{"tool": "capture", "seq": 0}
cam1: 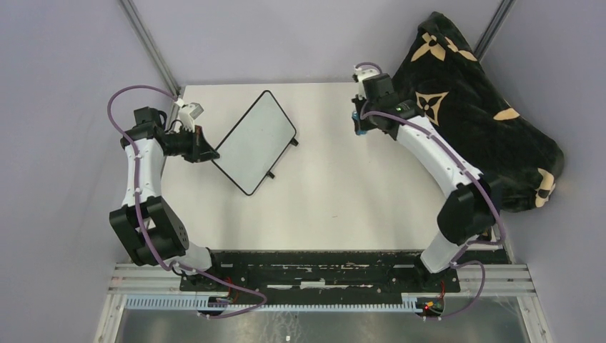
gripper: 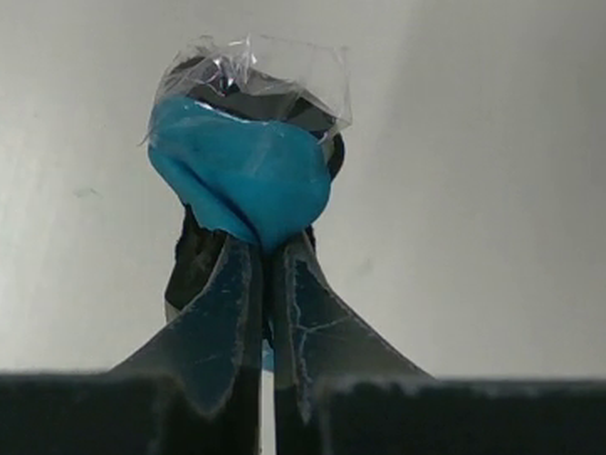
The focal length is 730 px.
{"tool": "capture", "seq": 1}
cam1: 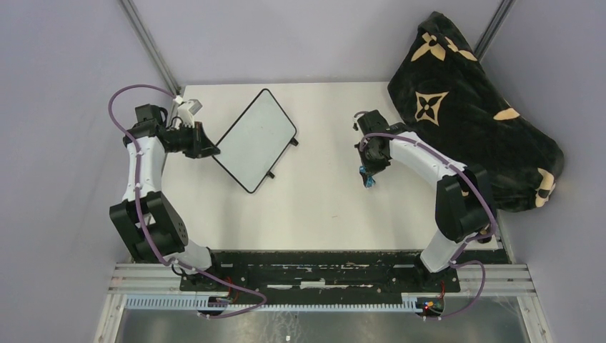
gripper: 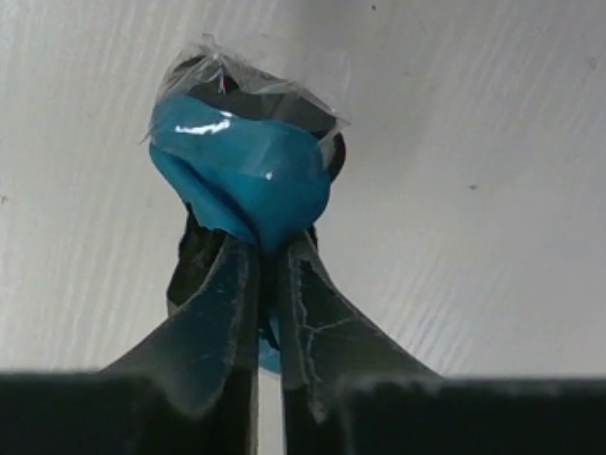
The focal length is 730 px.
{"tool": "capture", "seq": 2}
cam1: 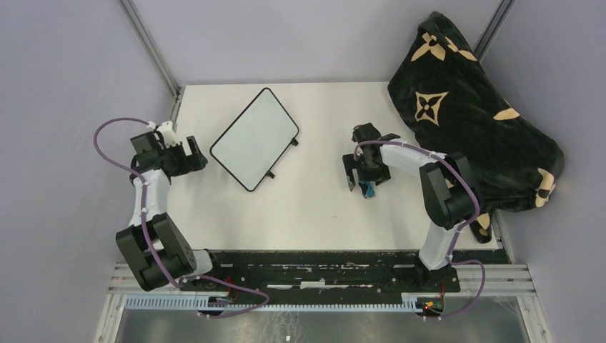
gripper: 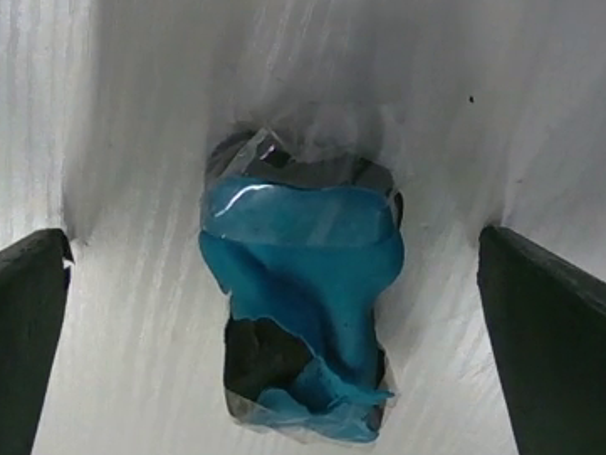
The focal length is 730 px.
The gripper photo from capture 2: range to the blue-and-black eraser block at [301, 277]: 13.3 cm
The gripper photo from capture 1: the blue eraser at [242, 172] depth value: 12.7 cm
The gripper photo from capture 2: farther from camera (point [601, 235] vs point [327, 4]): point [601, 235]
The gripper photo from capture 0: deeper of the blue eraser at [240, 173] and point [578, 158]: point [578, 158]
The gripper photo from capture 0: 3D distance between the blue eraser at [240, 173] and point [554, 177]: 25.9 cm
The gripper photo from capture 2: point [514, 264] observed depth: 13.2 cm
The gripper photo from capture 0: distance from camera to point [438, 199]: 34.9 cm
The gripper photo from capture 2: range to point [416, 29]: 12.0 cm
